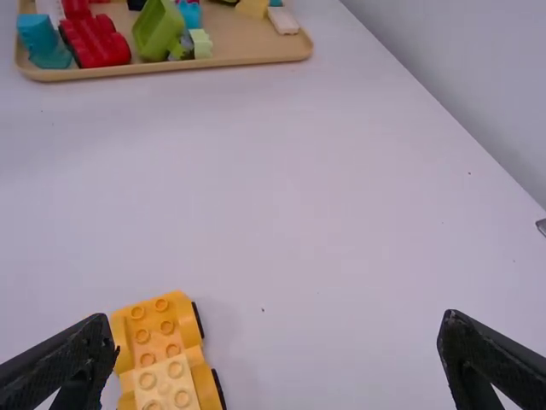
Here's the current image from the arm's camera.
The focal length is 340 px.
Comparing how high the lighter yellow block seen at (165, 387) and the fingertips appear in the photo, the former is lower.
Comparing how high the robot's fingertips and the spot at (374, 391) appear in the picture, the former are higher.
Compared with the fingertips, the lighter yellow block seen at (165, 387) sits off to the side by 62 mm to the left.
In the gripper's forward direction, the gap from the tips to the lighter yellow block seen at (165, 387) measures 52 mm.
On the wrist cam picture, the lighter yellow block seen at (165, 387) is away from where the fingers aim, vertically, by 97 mm down.
